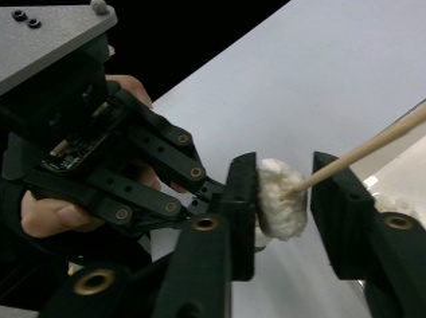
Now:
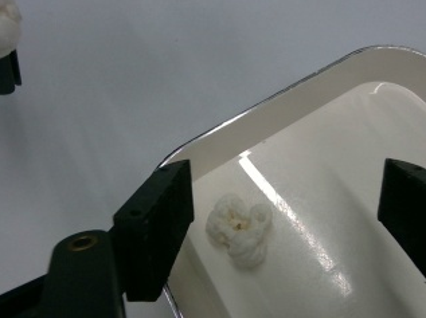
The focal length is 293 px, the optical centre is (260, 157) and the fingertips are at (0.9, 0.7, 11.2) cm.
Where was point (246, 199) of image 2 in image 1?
[390, 196]
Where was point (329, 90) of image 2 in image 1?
out of view
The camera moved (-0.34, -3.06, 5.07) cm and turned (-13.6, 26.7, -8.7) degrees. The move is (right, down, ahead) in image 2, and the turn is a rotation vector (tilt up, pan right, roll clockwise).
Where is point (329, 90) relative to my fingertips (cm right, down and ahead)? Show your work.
Same point in image 1: out of view, so can't triangulate
Depth by eye ≈ 14.4 cm
Right of the camera = (x − centre x) × depth / focal length = (329 − 260) × 14.4 / 293 = 3.4 cm
Down from the camera = (y − centre y) × depth / focal length = (90 − 157) × 14.4 / 293 = -3.3 cm
Offset = (right, down, depth) − fingertips = (3.4, -3.3, 14.4) − (0.9, 0.7, 11.2) = (2.5, -4.0, 3.2) cm
Between the fingers? no
